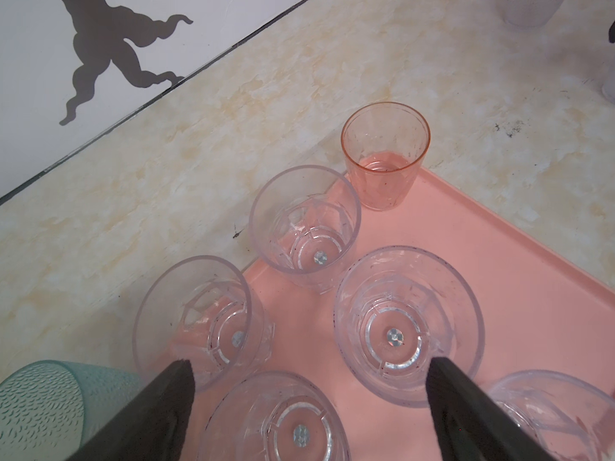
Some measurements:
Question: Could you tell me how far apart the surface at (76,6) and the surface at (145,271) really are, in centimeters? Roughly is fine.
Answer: 35 cm

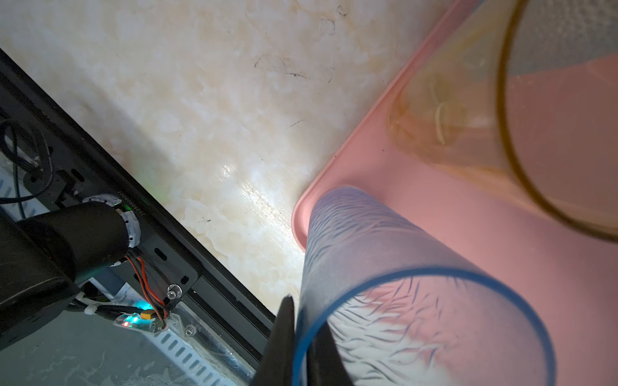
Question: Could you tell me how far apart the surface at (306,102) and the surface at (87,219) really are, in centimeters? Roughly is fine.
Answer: 21 cm

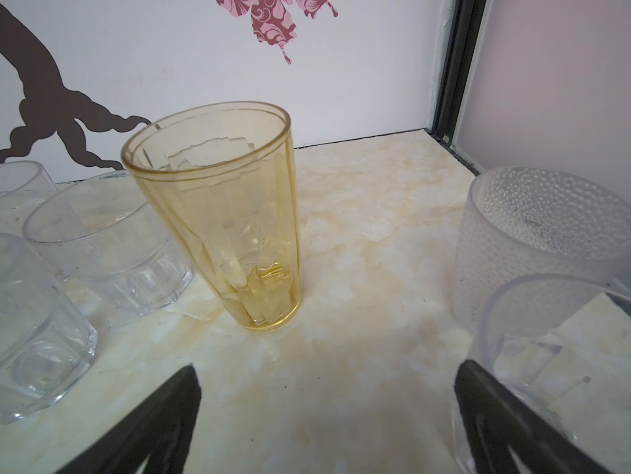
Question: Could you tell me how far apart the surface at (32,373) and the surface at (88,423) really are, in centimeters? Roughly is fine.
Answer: 4 cm

